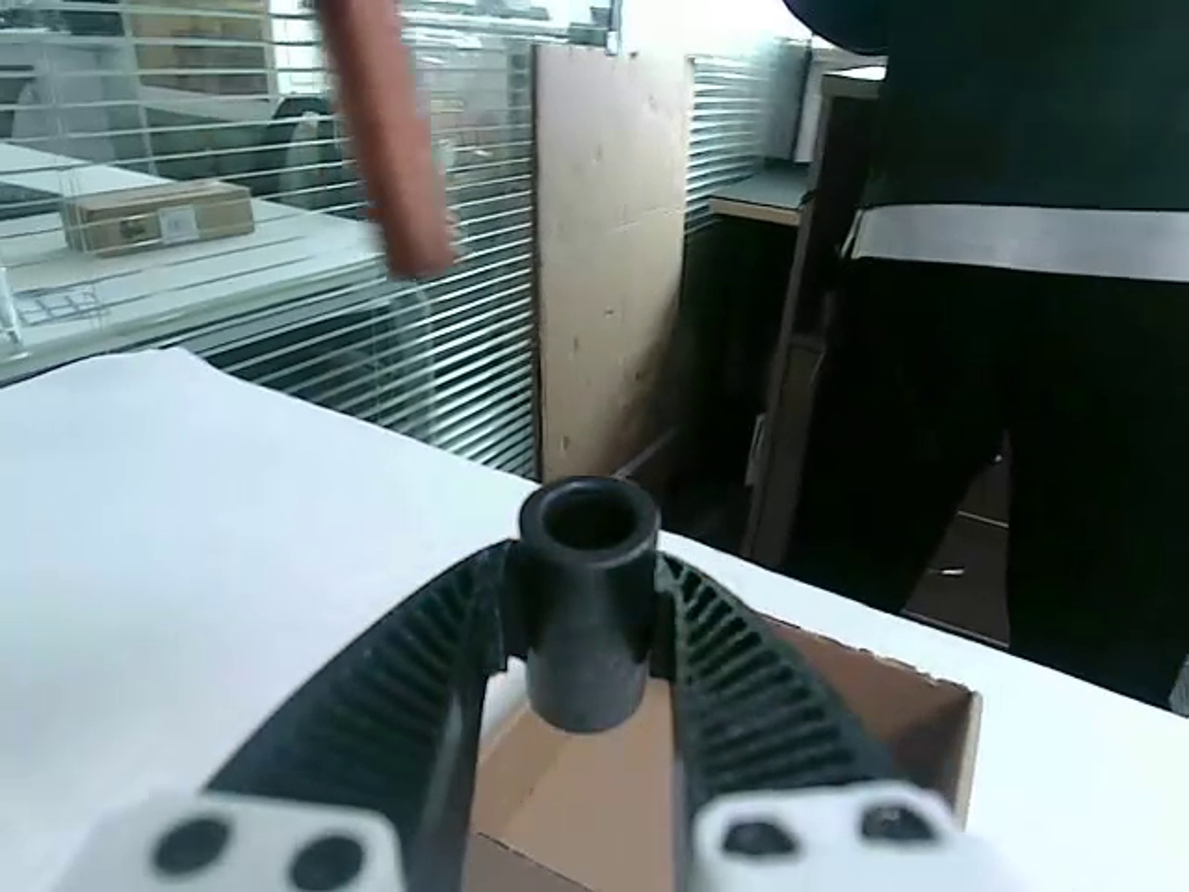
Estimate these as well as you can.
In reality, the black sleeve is 19 mm wide.
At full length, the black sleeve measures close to 43 mm.
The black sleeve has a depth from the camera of 120 mm.
